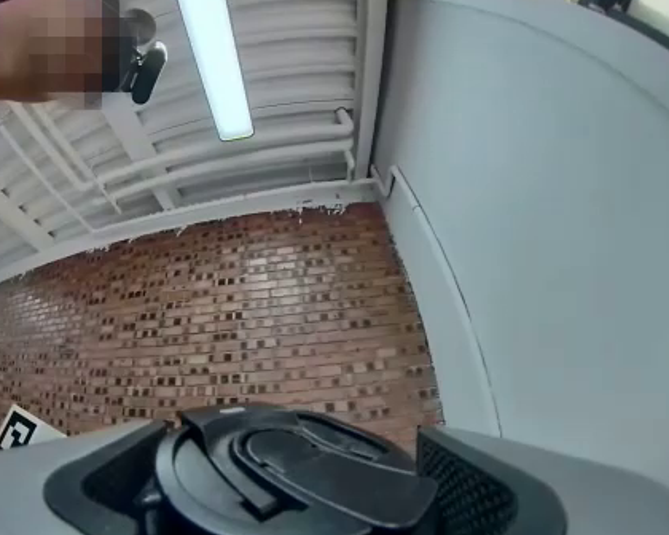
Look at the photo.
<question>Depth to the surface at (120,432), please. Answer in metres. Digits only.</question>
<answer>0.051</answer>
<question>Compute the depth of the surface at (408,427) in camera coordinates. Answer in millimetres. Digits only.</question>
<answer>1006</answer>
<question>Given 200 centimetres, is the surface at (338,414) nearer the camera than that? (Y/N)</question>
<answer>Y</answer>
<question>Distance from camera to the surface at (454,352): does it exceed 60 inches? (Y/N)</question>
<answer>N</answer>
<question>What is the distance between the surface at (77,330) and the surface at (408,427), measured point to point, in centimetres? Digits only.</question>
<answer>221.6</answer>
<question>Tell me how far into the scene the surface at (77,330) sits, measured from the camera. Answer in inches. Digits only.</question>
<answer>42.6</answer>
